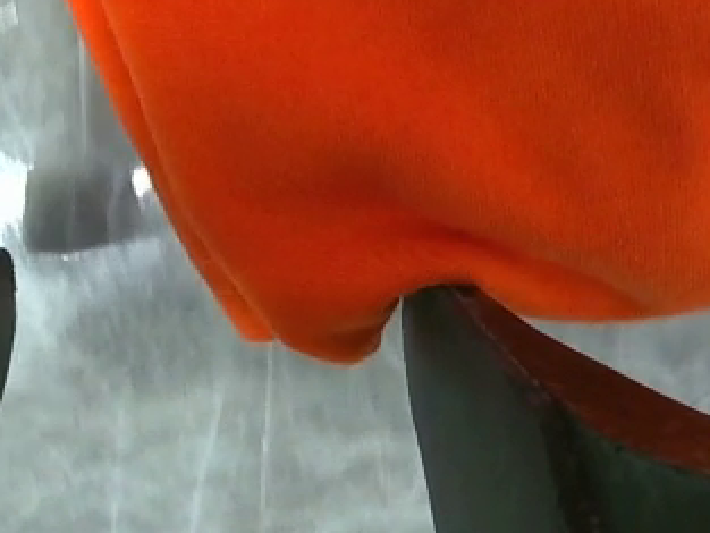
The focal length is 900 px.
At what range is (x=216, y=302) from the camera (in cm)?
15.8

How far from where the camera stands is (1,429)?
0.574ft

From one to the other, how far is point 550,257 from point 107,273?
2.93 inches

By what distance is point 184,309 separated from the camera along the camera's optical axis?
0.16 m

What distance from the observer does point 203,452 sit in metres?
0.18

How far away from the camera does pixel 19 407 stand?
172 millimetres

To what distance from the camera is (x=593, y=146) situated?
0.13 metres

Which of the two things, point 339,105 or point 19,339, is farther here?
point 19,339

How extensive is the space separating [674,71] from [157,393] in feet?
0.34

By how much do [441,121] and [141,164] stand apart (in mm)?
50

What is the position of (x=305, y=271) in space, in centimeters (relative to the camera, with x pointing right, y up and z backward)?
(-0.8, -0.1, -13.6)

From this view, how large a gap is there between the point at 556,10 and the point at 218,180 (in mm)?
53

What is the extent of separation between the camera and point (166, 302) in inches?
6.23

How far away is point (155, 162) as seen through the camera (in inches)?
5.26

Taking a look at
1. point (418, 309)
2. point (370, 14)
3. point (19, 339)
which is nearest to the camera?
point (370, 14)

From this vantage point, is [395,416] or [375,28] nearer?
[375,28]

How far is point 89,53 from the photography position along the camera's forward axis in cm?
13.3

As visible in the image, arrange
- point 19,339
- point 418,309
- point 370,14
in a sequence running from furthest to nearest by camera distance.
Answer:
point 19,339 → point 418,309 → point 370,14

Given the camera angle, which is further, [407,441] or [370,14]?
[407,441]

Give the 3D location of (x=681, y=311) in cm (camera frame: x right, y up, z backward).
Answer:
(5.1, -0.7, -14.9)

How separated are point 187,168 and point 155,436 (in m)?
0.07

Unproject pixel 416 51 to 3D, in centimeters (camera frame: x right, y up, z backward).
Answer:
(0.8, 3.0, -12.4)
